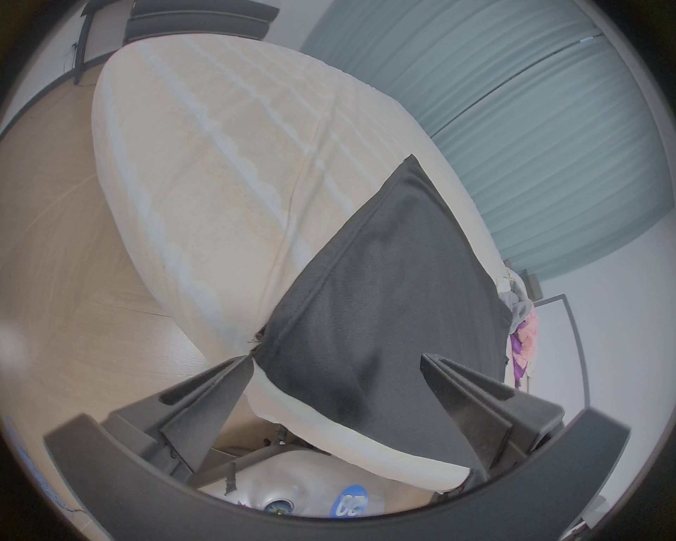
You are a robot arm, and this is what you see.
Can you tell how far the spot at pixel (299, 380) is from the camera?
Looks like 3.8 in.
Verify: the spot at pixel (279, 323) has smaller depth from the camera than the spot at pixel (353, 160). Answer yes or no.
yes
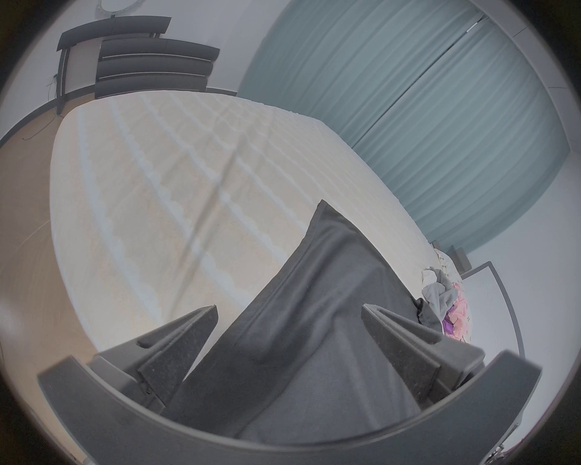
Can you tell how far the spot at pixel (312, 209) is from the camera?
Looks like 12.1 in.
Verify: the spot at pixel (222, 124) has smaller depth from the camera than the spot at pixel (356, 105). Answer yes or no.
yes
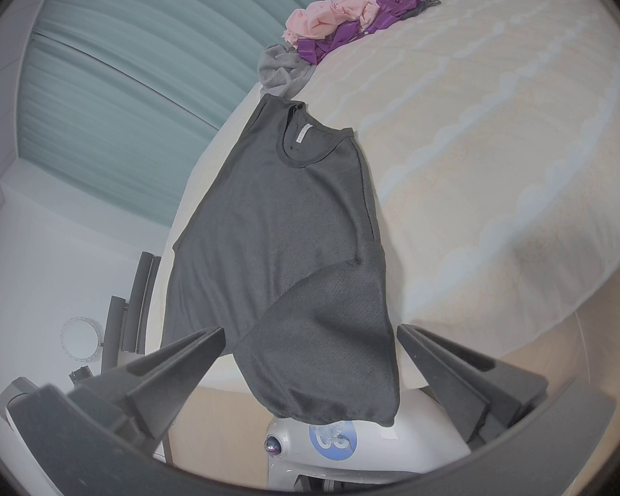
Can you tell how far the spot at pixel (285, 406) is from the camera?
Looks like 5.7 in.
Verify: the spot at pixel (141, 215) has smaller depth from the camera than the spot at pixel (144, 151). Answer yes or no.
no
